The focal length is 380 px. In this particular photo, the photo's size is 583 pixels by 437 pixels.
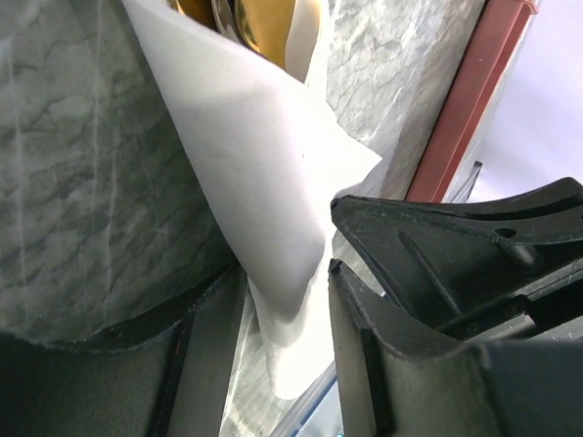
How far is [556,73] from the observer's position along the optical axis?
481 millimetres

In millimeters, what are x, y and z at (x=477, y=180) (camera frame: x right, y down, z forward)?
(316, -65, 640)

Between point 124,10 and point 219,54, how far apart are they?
2.1 cm

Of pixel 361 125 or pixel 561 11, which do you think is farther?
pixel 561 11

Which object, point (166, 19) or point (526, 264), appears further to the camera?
point (526, 264)

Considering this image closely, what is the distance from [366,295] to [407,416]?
5.5 centimetres

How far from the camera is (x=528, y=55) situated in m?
0.489

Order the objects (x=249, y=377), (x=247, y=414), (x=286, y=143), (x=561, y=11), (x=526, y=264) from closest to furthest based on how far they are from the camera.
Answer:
(x=286, y=143) → (x=526, y=264) → (x=249, y=377) → (x=247, y=414) → (x=561, y=11)

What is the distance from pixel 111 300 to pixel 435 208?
151 millimetres

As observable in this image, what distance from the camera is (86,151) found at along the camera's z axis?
0.266 feet

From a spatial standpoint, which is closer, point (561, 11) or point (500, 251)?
point (500, 251)

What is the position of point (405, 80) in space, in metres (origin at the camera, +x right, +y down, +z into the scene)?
(0.061, -0.074, 0.203)

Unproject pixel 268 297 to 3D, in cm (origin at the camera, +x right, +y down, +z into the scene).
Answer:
(-0.8, 2.7, 13.2)

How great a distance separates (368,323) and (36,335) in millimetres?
79

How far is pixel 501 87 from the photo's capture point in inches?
17.55

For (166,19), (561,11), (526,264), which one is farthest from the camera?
(561,11)

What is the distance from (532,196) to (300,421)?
0.324 metres

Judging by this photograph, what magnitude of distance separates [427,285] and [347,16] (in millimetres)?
128

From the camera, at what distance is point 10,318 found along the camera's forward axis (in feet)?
0.278

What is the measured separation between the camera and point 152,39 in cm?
7.1

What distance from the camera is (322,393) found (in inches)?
16.36

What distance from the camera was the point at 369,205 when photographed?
189 mm

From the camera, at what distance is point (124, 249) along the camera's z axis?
0.102 m
